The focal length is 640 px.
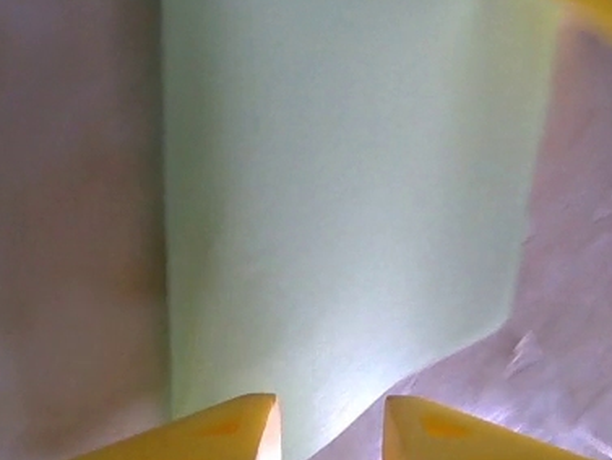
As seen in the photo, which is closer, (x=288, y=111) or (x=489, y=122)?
(x=288, y=111)

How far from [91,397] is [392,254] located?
0.202 ft

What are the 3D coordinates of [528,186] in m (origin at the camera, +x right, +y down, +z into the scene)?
(0.054, -0.011, 0.152)

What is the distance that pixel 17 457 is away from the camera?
9.2 centimetres

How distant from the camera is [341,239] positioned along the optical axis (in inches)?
4.62

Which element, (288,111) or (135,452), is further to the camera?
(288,111)

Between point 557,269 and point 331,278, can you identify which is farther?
point 557,269

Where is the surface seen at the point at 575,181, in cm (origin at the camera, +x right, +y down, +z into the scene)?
(7.2, -1.3, 16.7)

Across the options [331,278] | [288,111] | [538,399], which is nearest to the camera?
[288,111]

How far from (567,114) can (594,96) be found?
1.3 centimetres

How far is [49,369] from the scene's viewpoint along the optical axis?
0.295ft

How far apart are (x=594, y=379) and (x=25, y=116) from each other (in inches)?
8.37

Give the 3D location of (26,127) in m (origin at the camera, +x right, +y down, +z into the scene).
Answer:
(-0.033, -0.012, 0.076)

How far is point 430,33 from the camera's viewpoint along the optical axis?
11.3cm

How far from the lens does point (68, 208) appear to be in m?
0.083

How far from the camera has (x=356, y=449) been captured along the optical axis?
14.5 cm

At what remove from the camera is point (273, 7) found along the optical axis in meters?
0.091

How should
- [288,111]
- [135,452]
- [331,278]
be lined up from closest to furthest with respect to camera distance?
[135,452] → [288,111] → [331,278]

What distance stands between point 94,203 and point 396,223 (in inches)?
2.41

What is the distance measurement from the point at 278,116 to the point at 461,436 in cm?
5.3

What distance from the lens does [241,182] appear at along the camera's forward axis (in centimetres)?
9.9

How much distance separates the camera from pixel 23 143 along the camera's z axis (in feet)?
0.252

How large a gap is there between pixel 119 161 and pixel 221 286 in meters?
0.028
